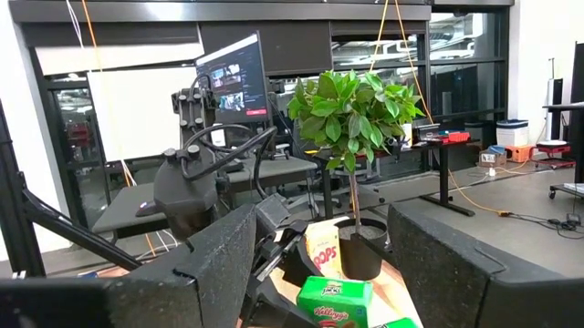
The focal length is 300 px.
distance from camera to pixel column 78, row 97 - 124.0in
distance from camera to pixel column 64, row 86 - 122.5in
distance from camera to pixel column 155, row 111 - 127.2in
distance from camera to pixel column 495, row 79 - 192.4in
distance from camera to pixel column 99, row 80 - 120.7in
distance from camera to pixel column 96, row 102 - 121.0in
